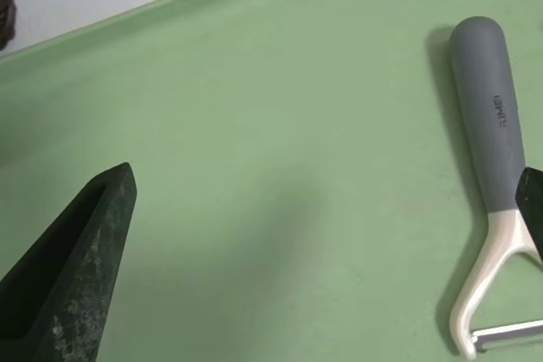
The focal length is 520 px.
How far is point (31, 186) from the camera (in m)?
0.228
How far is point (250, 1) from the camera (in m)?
0.245
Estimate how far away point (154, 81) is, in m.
0.237
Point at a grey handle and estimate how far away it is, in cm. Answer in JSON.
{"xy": [480, 62], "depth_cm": 22.1}
